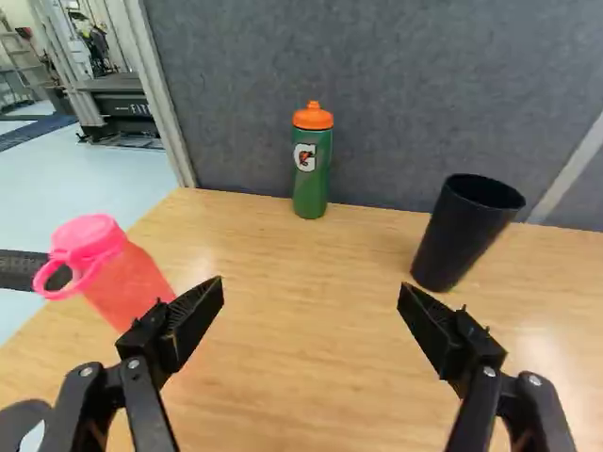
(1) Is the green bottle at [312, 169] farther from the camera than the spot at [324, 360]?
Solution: Yep.
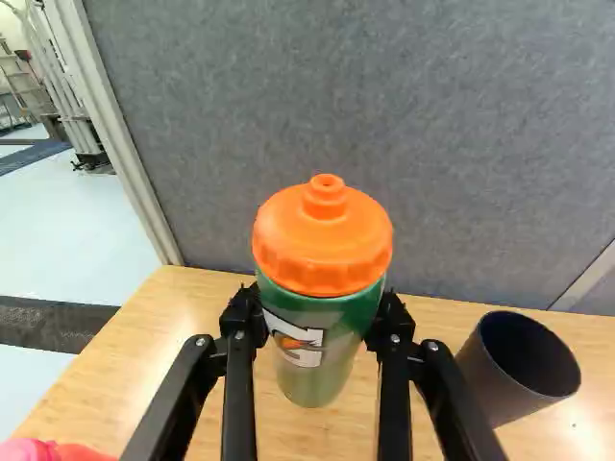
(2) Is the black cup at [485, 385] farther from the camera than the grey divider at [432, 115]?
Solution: Nope.
